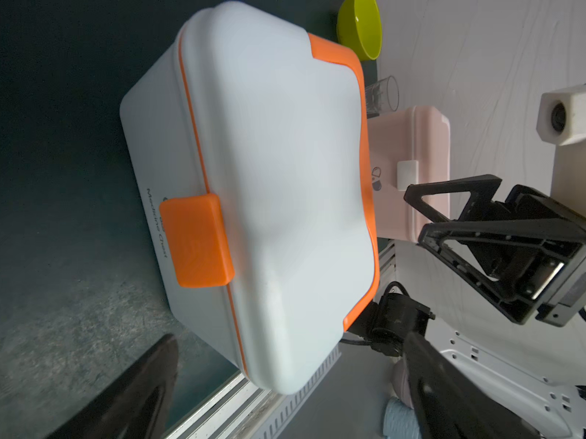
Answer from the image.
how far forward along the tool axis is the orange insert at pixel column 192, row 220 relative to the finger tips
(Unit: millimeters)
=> Approximately 50 millimetres
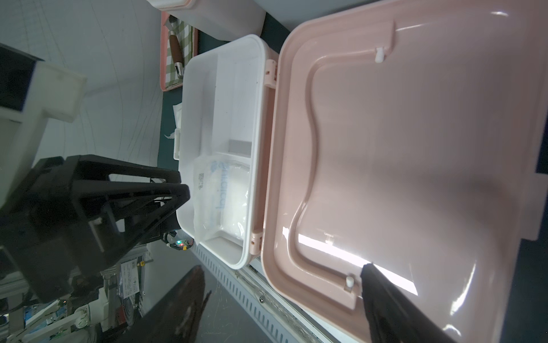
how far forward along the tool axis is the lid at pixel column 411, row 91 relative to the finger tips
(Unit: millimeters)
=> Approximately 83 millimetres
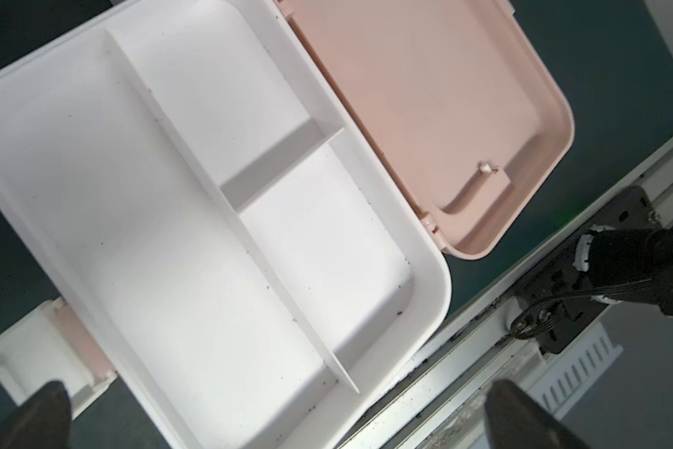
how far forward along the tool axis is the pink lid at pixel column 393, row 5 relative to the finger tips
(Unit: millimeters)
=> Approximately 235 millimetres
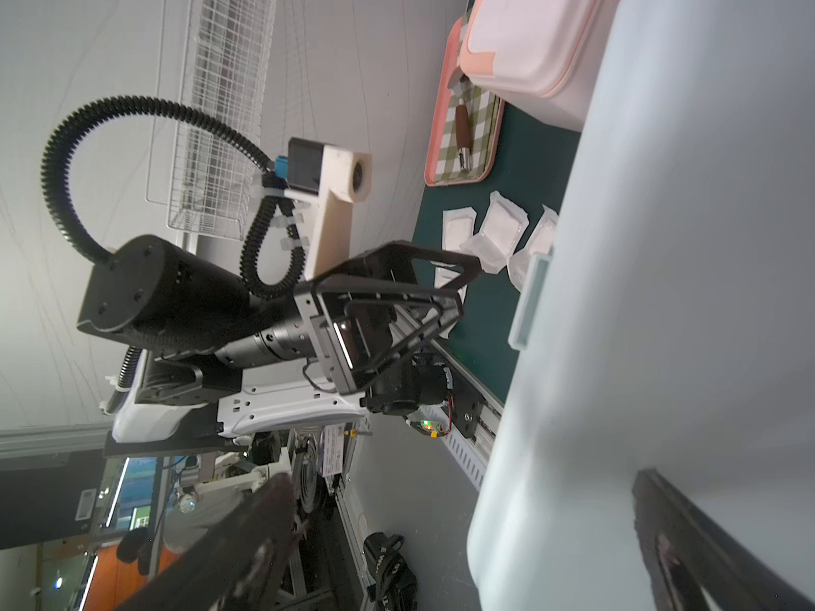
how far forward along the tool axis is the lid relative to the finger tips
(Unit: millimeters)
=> Approximately 302 millimetres
